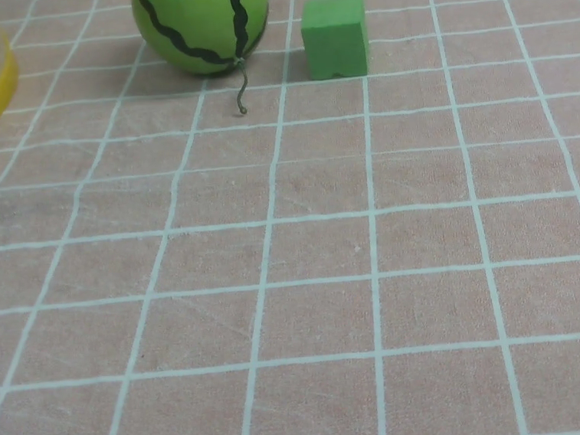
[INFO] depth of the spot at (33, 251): 35.2 cm.
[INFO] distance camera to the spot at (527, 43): 41.4 cm.
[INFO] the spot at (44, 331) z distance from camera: 31.2 cm.
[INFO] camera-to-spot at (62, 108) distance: 44.7 cm.
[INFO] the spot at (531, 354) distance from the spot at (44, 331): 20.3 cm.
